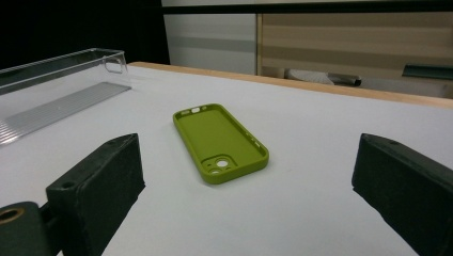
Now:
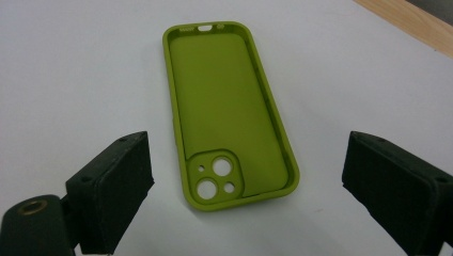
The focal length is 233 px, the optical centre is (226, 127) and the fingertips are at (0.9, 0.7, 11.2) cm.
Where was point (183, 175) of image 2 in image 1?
[199, 168]
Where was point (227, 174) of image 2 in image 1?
[226, 165]
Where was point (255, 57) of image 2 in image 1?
[229, 115]
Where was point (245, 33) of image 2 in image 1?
[219, 107]
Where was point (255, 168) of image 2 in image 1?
[242, 157]
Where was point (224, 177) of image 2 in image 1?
[225, 166]
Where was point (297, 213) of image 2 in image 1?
[276, 173]
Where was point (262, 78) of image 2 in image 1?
[235, 122]
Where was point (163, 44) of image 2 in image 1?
[174, 120]
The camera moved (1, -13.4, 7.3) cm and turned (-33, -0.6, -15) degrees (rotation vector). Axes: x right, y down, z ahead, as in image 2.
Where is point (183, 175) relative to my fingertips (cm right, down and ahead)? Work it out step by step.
In image 1: (199, 168)
Lens distortion: small
With the camera's turn undone = (199, 168) rotated by (33, 0.6, 15) degrees = (208, 21)
Disparity in y = 21 - 175 = -154 px
Pixels from centre = 21 - 127 = -106 px
Depth = (focal length * move down - pixels from centre * move ahead) / disparity = (233 * (-13.4) - (-106) * 7.3) / (-154) = (-3122.2 - (-773.8)) / (-154) = -2348.4 / (-154) = 15.2 cm
Right of the camera = (x - centre x) * depth / focal length = (183 - 226) * 15.2 / 233 = -2.8 cm
Down from the camera = (y - centre y) * depth / focal length = (175 - 127) * 15.2 / 233 = 3.1 cm
Offset = (right, down, depth) - fingertips = (-2.8, 3.1, 15.2) - (0.9, 0.7, 11.2) = (-3.7, 2.4, 4.0) cm
Would the fingertips close on that exact spot? no
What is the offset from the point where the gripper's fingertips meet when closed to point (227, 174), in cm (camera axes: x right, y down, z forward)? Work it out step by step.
In image 1: (226, 165)
Lens distortion: small
With the camera's turn undone = (226, 165) rotated by (33, 0.6, 15) degrees = (237, 25)
Disparity in y = 25 - 174 = -149 px
Pixels from centre = 25 - 127 = -102 px
Depth = (focal length * move down - pixels from centre * move ahead) / disparity = (233 * (-13.4) - (-102) * 7.3) / (-149) = (-3122.2 - (-744.6)) / (-149) = -2377.6 / (-149) = 16.0 cm
Right of the camera = (x - centre x) * depth / focal length = (227 - 226) * 16.0 / 233 = 0.1 cm
Down from the camera = (y - centre y) * depth / focal length = (174 - 127) * 16.0 / 233 = 3.2 cm
Offset = (right, down, depth) - fingertips = (0.1, 3.2, 16.0) - (0.9, 0.7, 11.2) = (-0.8, 2.5, 4.8) cm
Would the fingertips close on that exact spot? no
